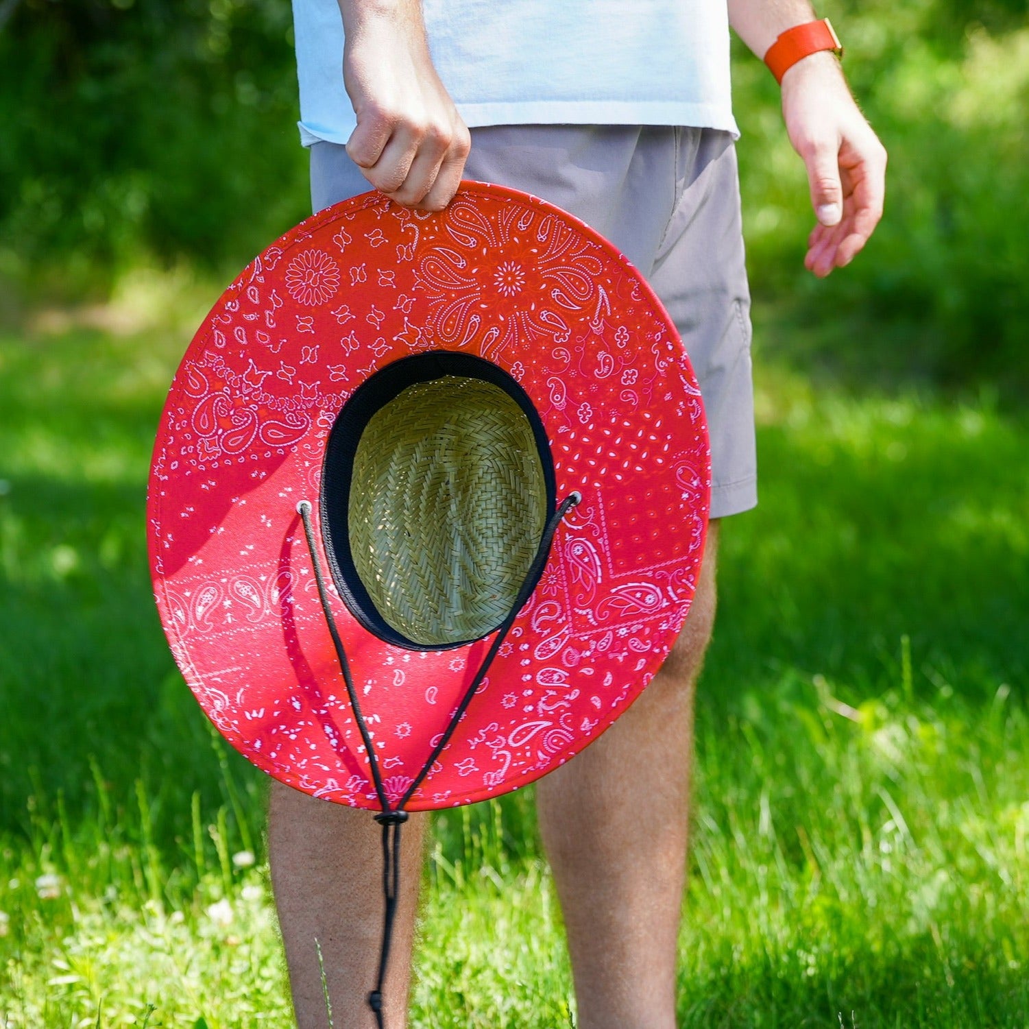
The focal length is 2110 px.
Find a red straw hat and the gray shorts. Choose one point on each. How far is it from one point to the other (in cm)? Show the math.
Red straw hat: pixel (426, 497), depth: about 169.7 cm
Gray shorts: pixel (653, 232), depth: about 170.2 cm
Gap in the image plane: about 28.1 cm
Depth gap = 170.2 - 169.7 = 0.5 cm
Distance = sqrt(gap in the image plane^2 + depth gap^2) = sqrt(28.1^2 + 0.5^2) = 28.1 cm
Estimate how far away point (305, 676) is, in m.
1.57
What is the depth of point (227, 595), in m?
1.59
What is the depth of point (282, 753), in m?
1.54
